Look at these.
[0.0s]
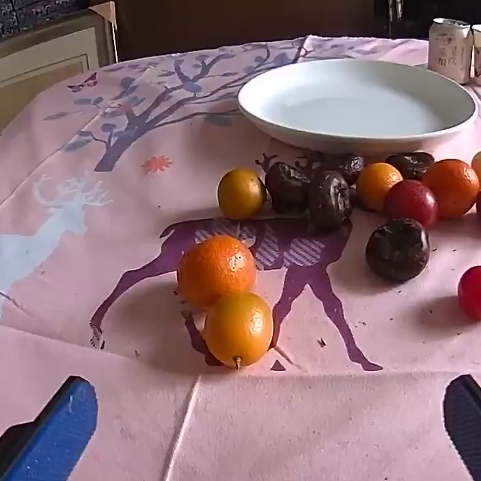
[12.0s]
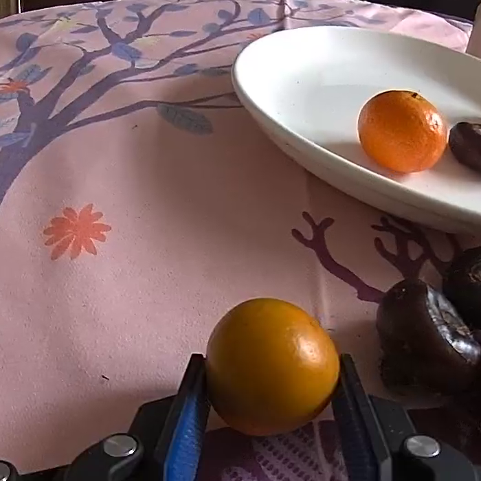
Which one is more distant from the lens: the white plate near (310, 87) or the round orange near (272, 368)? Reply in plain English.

The white plate, it's more distant.

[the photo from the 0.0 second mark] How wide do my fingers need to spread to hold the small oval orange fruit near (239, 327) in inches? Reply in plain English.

About 1.4 inches.

